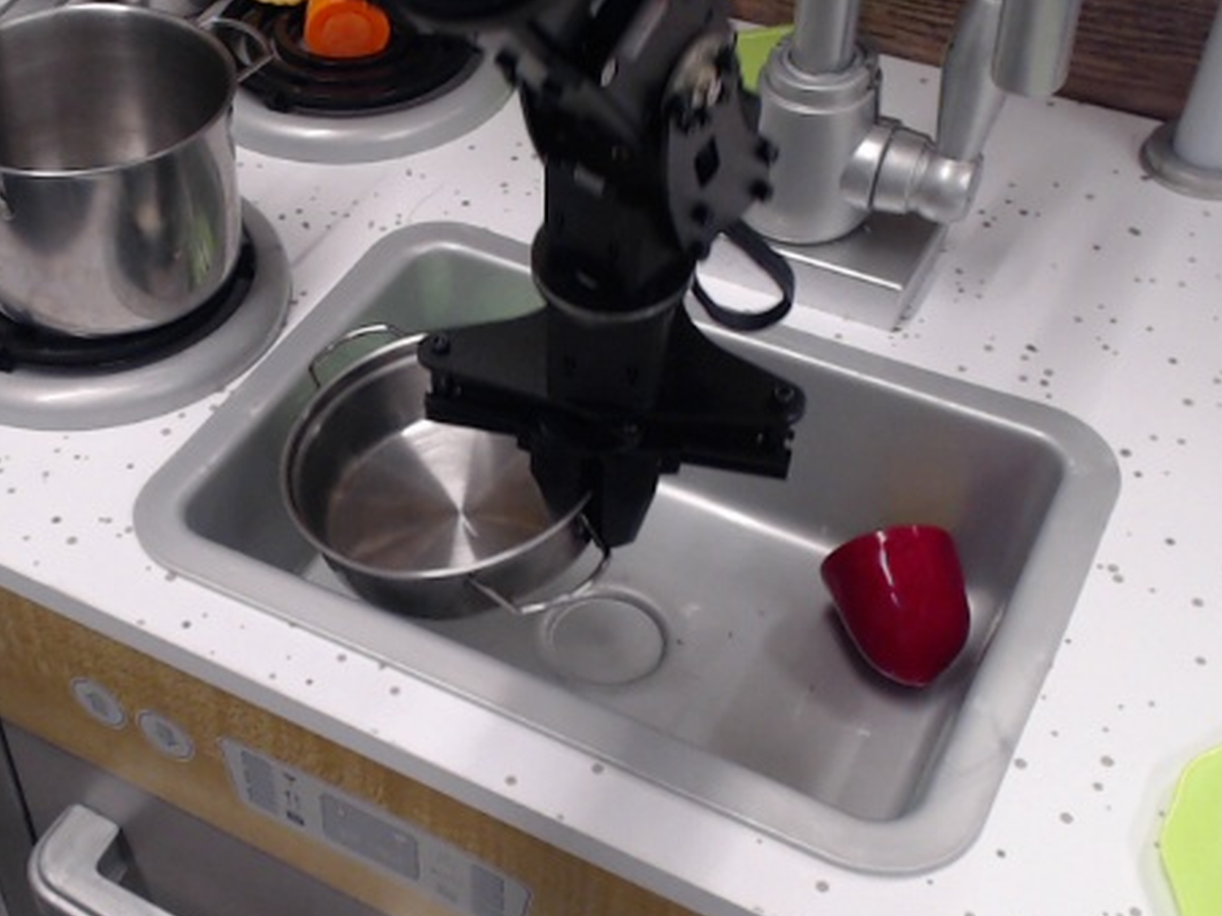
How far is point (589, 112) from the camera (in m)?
0.337
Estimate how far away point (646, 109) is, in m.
0.333
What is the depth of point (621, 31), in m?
0.312
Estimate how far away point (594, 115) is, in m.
0.336
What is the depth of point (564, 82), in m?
0.314
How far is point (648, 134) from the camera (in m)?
0.343
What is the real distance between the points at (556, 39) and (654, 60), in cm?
2.8
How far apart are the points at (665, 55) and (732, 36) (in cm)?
2.8
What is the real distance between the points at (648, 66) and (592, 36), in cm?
1.6
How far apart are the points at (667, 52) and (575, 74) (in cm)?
2.8
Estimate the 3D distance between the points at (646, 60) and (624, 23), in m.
0.012
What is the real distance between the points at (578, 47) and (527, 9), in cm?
4.2
